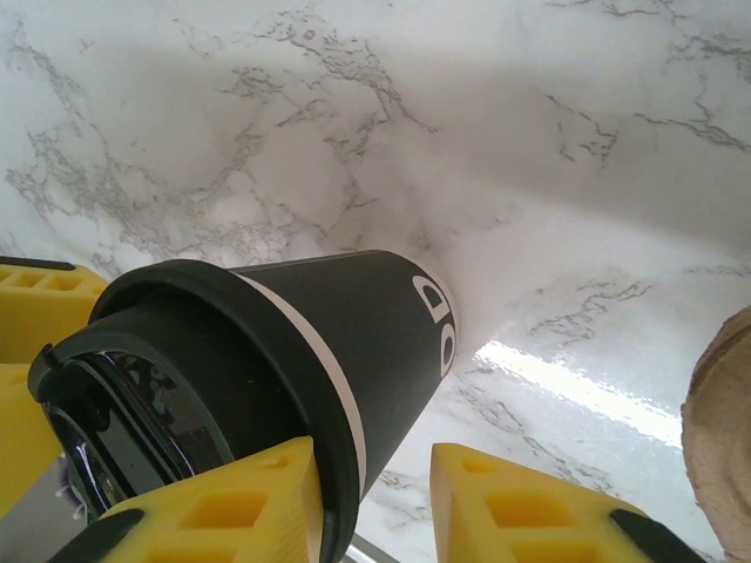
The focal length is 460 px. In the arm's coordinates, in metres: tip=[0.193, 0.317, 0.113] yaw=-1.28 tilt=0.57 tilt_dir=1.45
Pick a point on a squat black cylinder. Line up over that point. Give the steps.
Squat black cylinder: pixel (202, 364)
Spot straight below the gripper: (512, 330)
Gap right in the picture ≈ -0.031 m
Gap up in the picture ≈ 0.021 m, ignoring height (the point only appears below the landing spot because of the viewpoint)
Picture right, in the arm's axes = (cos(yaw), sin(yaw)) = (cos(-1.28), sin(-1.28)) = (0.287, -0.958)
Picture up, in the arm's axes = (-sin(yaw), cos(yaw)) = (0.958, 0.287)
Move = gap right * picture right + gap up * picture up = -0.031 * (0.287, -0.958) + 0.021 * (0.958, 0.287) = (0.011, 0.036) m
Goal = tip + move = (0.193, 0.317) + (0.011, 0.036) = (0.204, 0.353) m
Length of the move = sqrt(0.011^2 + 0.036^2) = 0.038 m
Lined up already (within 0.02 m)? 0.038 >= 0.02, so no
